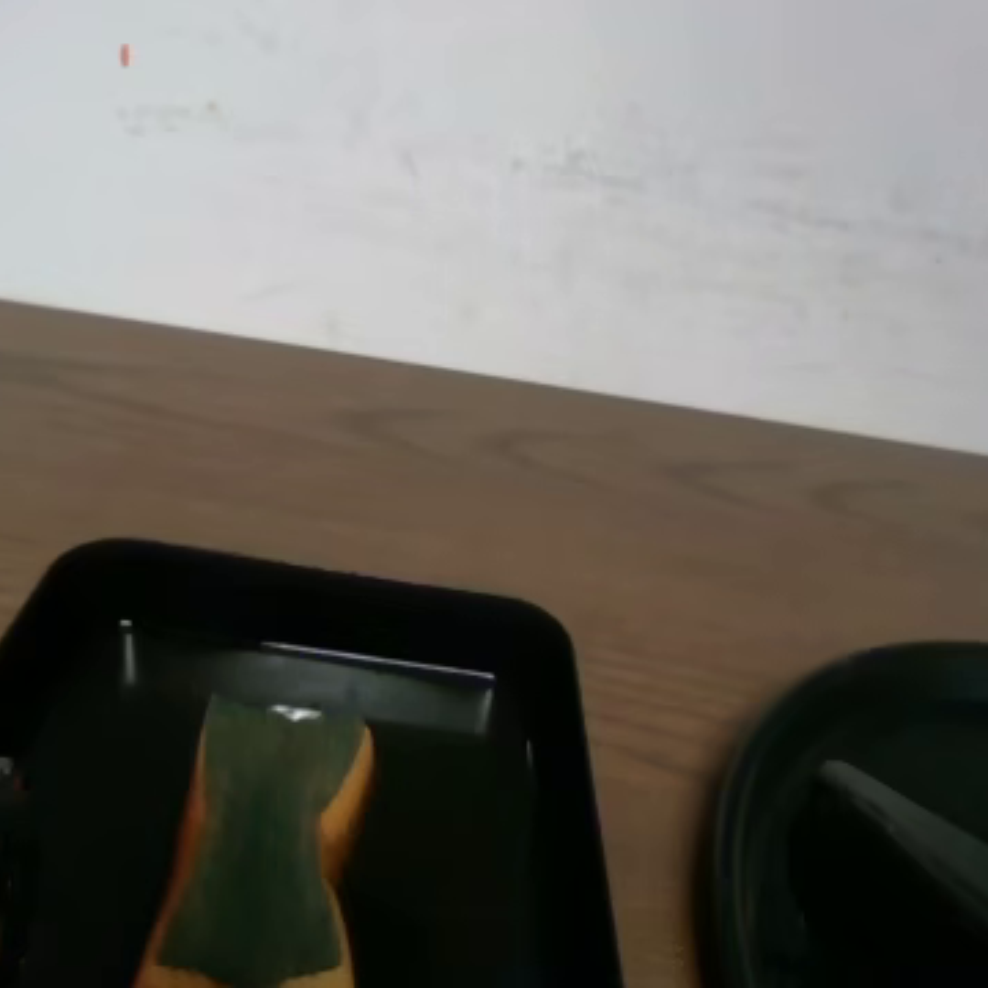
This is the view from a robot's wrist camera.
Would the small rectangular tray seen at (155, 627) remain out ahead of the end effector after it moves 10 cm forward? yes
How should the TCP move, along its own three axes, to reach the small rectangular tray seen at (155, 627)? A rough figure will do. left: 4 in, down: 5 in, forward: 9 in
